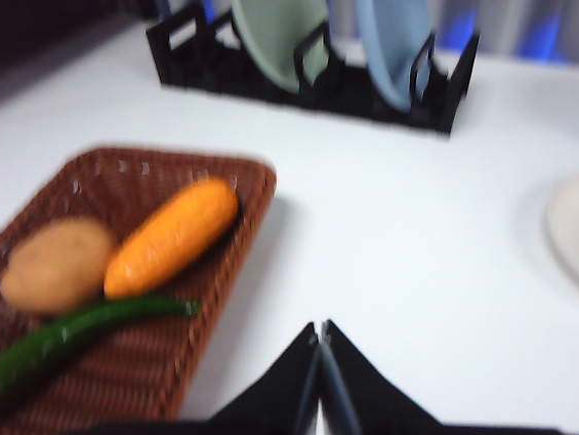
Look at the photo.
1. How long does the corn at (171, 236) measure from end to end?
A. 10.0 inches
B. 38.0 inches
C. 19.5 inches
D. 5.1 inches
D. 5.1 inches
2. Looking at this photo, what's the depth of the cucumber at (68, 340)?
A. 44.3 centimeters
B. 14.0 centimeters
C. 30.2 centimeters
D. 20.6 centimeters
C. 30.2 centimeters
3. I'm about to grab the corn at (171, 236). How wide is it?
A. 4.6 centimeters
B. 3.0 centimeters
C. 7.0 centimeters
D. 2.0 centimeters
A. 4.6 centimeters
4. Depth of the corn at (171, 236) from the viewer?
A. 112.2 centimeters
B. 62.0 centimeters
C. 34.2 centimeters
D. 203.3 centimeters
C. 34.2 centimeters
